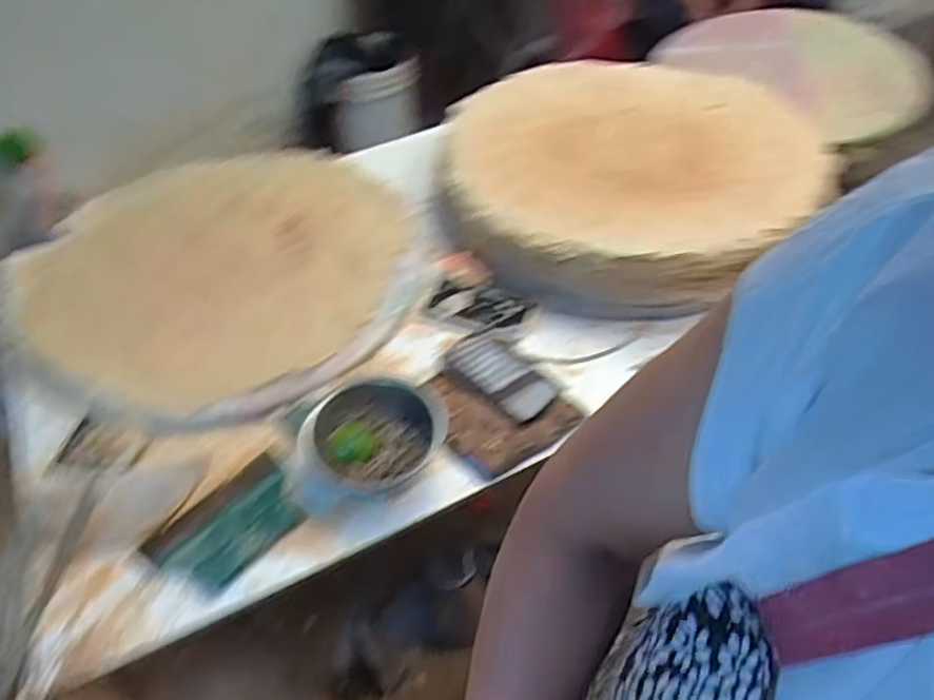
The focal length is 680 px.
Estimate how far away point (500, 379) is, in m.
0.921
